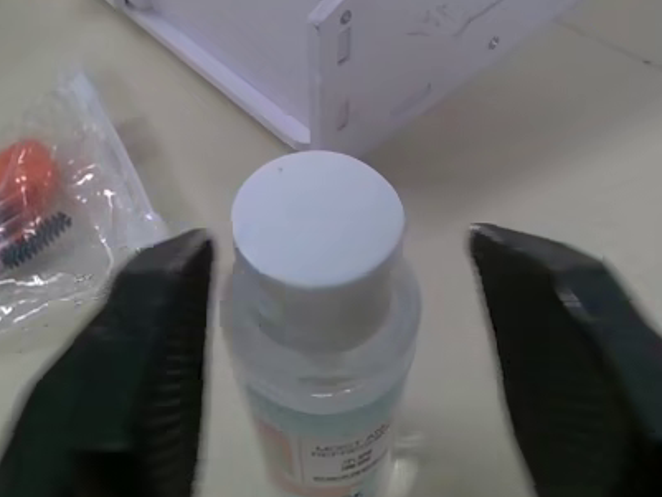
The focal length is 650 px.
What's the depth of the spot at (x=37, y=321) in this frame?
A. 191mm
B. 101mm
A
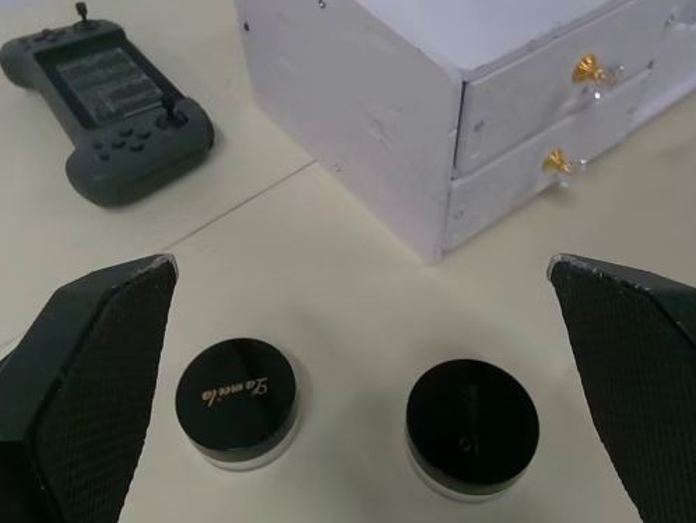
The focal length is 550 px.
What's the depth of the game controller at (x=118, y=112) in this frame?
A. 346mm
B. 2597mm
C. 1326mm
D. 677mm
A
